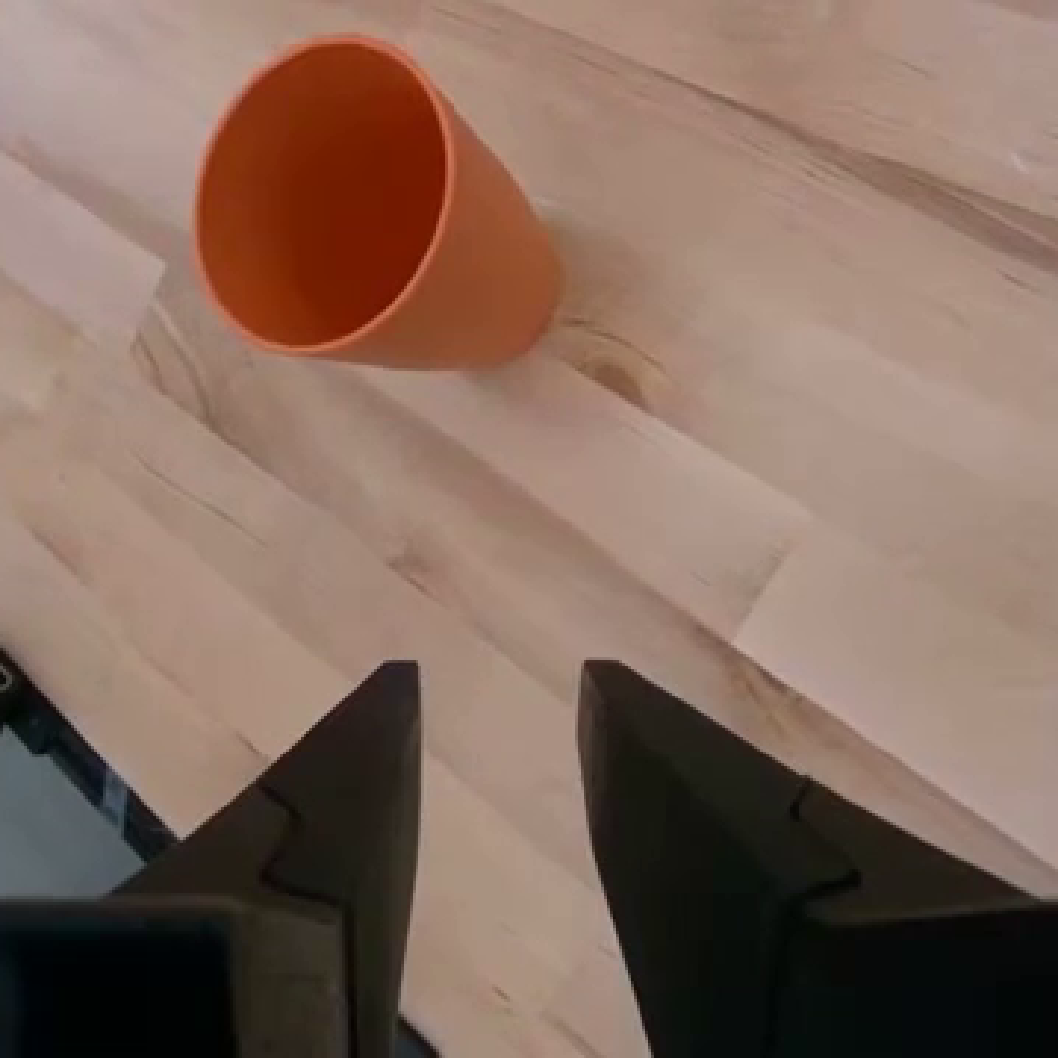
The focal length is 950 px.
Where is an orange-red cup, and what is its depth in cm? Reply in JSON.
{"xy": [375, 251], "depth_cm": 31.2}
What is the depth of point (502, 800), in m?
0.323
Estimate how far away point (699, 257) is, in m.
0.293
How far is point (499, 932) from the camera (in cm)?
32.3
